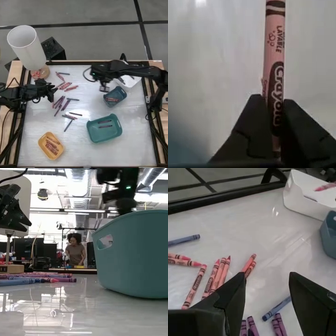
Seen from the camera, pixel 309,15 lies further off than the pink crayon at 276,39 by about 18 cm.
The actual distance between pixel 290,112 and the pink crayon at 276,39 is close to 3 cm.
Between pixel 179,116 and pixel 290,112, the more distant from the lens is pixel 179,116.
